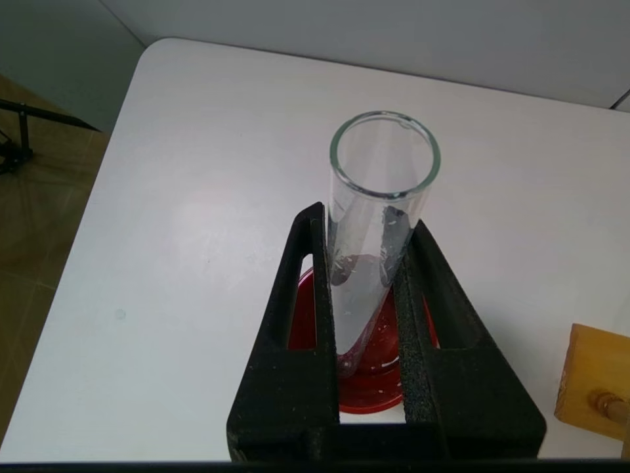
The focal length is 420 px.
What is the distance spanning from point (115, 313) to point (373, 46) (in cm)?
29.5

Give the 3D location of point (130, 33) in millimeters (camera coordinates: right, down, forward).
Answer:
(-174, -193, 400)

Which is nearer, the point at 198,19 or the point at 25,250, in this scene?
the point at 198,19

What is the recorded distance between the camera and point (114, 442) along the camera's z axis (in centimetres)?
33.1

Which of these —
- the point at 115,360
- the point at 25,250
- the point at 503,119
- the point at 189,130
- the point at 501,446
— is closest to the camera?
the point at 501,446

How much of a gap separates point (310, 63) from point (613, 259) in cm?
27.6

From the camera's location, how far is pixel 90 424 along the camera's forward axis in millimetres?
338

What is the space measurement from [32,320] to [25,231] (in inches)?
10.72

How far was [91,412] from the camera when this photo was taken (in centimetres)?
33.9

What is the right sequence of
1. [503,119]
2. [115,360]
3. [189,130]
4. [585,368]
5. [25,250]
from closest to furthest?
[585,368], [503,119], [115,360], [189,130], [25,250]

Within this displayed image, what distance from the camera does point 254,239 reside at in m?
0.339

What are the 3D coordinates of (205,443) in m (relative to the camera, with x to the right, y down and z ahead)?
(-0.082, 0.155, 0.318)

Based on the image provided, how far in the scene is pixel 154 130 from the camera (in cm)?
37.4

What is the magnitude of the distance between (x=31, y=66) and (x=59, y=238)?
0.782 meters

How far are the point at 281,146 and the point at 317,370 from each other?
0.950ft

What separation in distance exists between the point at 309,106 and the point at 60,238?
1190 millimetres

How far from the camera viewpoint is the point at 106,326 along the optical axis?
350mm

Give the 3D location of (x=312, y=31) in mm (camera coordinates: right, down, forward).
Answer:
(-2, -156, 319)

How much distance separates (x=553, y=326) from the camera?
0.946ft

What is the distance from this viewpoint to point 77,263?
365mm

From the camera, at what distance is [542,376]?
28.4 centimetres

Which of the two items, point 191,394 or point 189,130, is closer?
point 191,394
